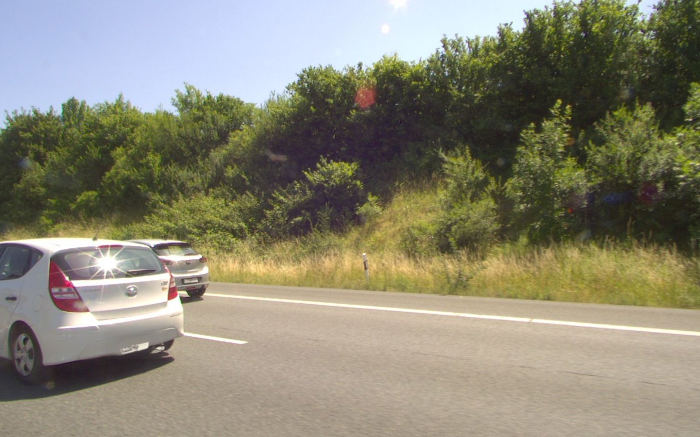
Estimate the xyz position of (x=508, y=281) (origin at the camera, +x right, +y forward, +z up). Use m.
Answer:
(4.02, 12.34, -1.55)

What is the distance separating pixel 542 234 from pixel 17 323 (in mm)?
15476

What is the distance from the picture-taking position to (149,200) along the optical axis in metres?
31.3

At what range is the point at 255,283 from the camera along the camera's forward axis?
1587 centimetres

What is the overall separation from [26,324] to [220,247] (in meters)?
17.2

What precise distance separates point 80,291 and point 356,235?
53.3ft

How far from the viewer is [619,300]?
35.5 feet

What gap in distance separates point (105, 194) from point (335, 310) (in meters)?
28.9

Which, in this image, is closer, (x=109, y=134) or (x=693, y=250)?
(x=693, y=250)

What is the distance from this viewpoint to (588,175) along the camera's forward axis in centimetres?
1891

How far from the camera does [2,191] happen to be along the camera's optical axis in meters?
38.0

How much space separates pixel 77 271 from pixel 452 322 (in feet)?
19.8

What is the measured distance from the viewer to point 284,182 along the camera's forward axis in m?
26.8

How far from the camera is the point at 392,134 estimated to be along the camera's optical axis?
26.0m

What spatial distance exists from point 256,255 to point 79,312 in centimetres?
1634

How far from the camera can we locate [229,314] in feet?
30.4

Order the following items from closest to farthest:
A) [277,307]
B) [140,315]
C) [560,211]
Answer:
1. [140,315]
2. [277,307]
3. [560,211]

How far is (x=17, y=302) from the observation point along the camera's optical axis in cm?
481

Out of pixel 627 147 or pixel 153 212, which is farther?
pixel 153 212

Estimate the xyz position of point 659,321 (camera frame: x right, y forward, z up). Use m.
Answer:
(5.37, 8.58, -1.73)

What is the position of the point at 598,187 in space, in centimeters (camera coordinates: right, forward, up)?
(831, 1656, 98)

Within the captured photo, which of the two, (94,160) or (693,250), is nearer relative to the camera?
(693,250)

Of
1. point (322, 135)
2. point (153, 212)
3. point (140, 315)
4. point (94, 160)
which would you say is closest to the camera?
point (140, 315)
